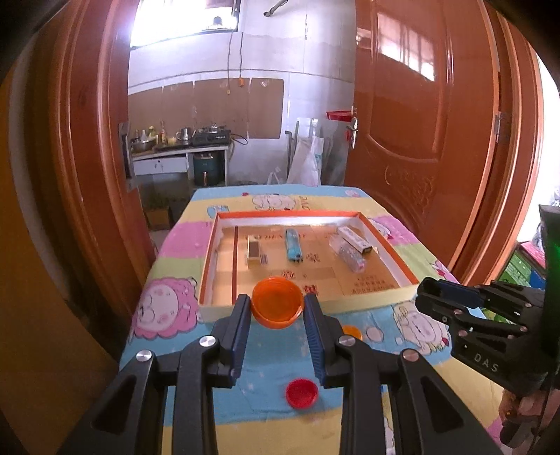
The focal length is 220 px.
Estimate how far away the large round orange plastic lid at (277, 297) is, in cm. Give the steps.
Actual size: about 3.1 cm
Opposite edges: (277, 276), (277, 329)
Size in pixels = 329 - 276 = 53 px
Distance = focal length * actual size / size in pixels = 220 * 3.1 / 53 = 12.9 cm
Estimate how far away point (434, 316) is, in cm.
13.6
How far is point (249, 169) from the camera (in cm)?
211.4
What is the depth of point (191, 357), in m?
0.066
